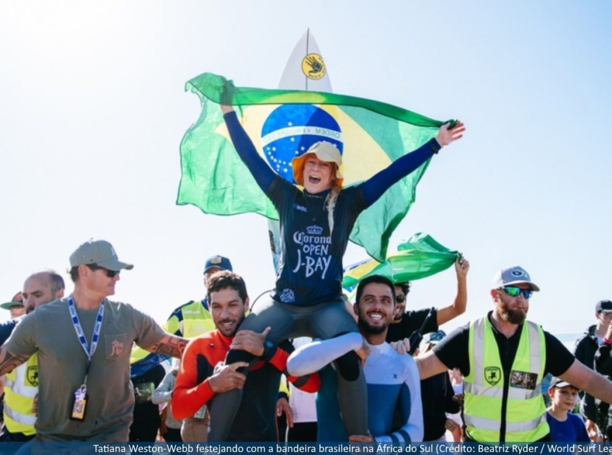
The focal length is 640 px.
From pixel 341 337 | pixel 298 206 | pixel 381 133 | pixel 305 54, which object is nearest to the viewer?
pixel 341 337

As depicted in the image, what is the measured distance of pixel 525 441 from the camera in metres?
4.70

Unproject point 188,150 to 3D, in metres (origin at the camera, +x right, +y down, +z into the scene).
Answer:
(-1.03, -0.67, 5.58)

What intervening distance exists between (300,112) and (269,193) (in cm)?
146

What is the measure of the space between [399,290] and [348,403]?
2451 mm

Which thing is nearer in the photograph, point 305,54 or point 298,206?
point 298,206

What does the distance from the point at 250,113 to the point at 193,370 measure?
2530mm

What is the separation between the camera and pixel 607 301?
8.45m

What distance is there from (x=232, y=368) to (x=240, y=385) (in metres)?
0.11

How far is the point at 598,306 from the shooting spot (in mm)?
8445

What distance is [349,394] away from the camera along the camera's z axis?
12.7 feet

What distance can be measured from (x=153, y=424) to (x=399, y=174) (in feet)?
16.0

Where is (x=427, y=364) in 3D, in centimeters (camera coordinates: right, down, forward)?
(95, 107, 500)

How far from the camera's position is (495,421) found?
474 cm

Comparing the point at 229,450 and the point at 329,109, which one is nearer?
the point at 229,450

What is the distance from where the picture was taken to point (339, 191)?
4.58m

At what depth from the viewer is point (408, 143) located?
554 centimetres

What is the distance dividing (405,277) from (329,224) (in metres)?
2.14

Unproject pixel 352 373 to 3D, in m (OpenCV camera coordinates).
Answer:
(0.28, 0.88, 3.86)

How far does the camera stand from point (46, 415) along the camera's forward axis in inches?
161

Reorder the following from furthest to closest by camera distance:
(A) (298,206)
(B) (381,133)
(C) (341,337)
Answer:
(B) (381,133), (A) (298,206), (C) (341,337)

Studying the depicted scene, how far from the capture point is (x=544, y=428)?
482 cm

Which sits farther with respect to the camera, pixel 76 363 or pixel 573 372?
pixel 573 372
